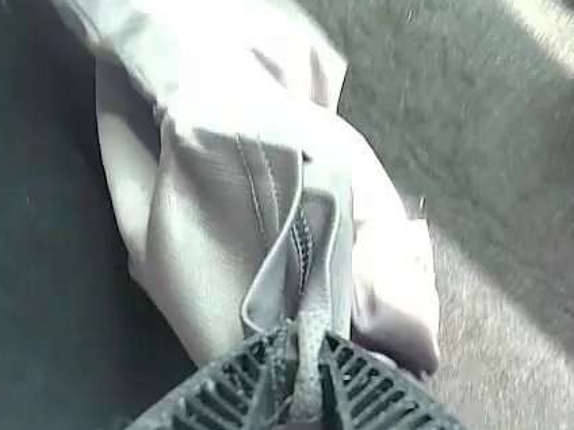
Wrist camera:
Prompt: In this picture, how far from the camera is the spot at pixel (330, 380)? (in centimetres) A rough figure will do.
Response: About 12 cm.

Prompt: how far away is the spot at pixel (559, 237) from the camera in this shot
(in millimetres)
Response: I'd say 320 mm.

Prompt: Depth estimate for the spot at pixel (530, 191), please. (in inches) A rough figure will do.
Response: Estimated at 13 in.

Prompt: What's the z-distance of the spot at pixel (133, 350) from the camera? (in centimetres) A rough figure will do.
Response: I'd say 30 cm.

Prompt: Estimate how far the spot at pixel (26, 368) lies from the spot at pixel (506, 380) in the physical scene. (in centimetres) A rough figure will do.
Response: Somewhere around 23 cm.

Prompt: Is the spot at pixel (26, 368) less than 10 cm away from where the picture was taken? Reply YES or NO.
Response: NO

